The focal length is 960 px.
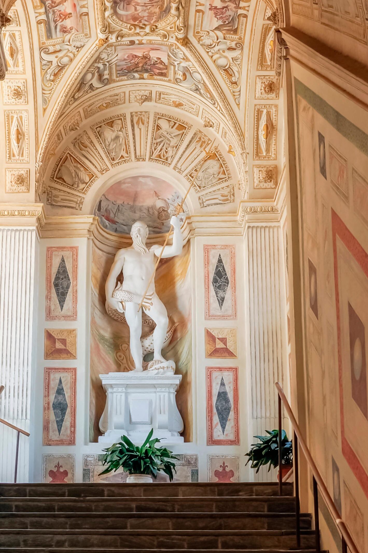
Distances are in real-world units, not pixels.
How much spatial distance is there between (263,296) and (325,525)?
7.07m

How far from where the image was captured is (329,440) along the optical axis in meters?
7.51

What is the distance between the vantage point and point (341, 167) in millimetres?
7215

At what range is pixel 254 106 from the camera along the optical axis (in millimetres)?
14609

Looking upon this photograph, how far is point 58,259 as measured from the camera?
15043 mm

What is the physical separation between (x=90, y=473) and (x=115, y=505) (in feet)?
17.8

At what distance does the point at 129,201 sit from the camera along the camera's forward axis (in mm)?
16007

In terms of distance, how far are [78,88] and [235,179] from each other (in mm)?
2762

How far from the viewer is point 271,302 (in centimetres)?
1427

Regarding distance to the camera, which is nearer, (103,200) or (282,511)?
(282,511)

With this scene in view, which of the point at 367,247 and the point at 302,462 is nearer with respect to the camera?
the point at 367,247

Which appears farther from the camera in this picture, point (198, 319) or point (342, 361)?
point (198, 319)

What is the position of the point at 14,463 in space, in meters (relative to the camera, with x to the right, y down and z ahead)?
(-2.35, 2.59, 13.08)

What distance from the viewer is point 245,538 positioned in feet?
25.2

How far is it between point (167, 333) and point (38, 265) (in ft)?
7.39

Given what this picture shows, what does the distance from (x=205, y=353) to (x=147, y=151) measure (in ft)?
11.2

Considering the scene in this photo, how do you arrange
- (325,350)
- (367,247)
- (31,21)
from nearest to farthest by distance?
(367,247) < (325,350) < (31,21)

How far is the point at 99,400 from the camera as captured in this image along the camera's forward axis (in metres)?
14.7

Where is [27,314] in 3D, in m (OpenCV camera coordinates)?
(-2.29, 0.56, 13.98)

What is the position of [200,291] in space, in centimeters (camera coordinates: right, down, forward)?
(25, 24, 1504)

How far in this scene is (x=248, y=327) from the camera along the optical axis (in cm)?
1426

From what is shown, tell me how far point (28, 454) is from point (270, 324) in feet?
13.0

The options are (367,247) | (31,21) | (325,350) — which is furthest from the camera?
(31,21)
